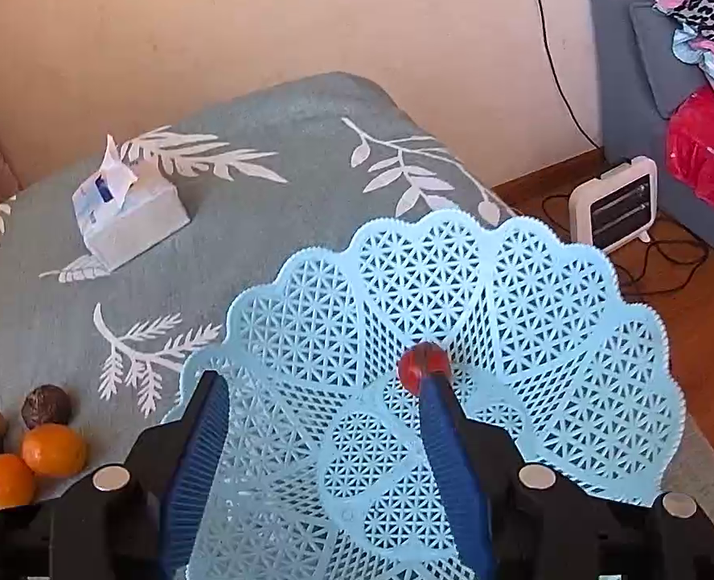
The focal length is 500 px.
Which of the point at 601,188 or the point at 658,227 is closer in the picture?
the point at 601,188

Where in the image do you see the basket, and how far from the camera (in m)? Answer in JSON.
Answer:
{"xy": [567, 295], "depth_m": 0.216}

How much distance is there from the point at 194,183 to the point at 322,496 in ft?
1.20

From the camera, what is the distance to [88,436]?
0.912ft

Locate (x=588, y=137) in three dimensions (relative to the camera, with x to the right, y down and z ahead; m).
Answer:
(0.786, -0.494, 1.475)

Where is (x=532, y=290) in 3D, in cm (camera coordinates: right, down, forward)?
(8.6, 0.1, 23.1)

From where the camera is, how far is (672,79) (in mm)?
1067

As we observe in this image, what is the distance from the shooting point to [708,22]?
881mm

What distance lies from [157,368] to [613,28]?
4.818 feet

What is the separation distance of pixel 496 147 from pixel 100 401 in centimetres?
136.1

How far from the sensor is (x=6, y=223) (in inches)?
20.54

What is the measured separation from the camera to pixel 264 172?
464 mm

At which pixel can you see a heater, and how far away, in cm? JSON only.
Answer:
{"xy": [615, 203], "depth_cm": 116.9}

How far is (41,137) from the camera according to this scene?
1.02 metres

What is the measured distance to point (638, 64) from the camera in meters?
1.15

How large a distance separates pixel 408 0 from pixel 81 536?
1.29 meters

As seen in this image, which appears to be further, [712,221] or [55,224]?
[712,221]

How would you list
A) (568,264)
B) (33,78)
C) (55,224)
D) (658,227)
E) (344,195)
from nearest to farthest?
(568,264), (344,195), (55,224), (33,78), (658,227)

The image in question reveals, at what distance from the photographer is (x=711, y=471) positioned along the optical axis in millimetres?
174
